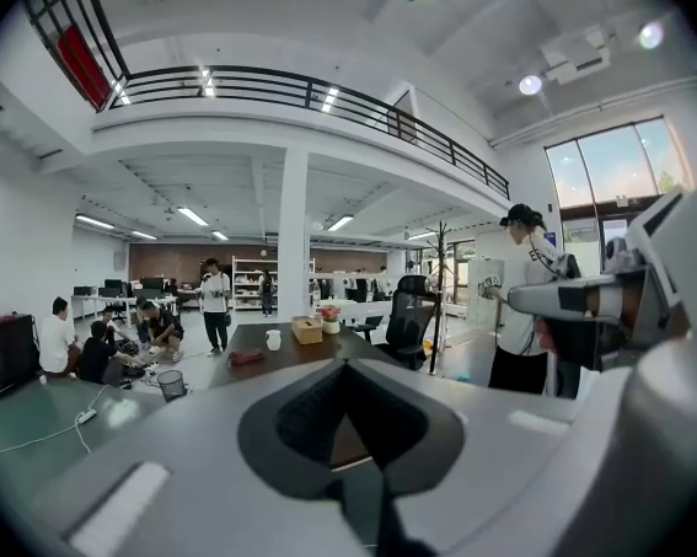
nearer the camera, pixel [365, 343] or pixel [459, 112]	Pixel [365, 343]
pixel [438, 322] depth value	6.0 ft
pixel [416, 236] distance from viewpoint	15.9 ft
pixel [365, 343] / pixel [207, 357] distance	9.6 ft
pixel [193, 144]–pixel [405, 144] distance	7.1 ft
pixel [207, 357] camera distance	8.0 ft
foreground pick, pixel [405, 144] vs pixel [193, 144]	Pixel [193, 144]
pixel [438, 322]–pixel [416, 236] distance	11.7 ft
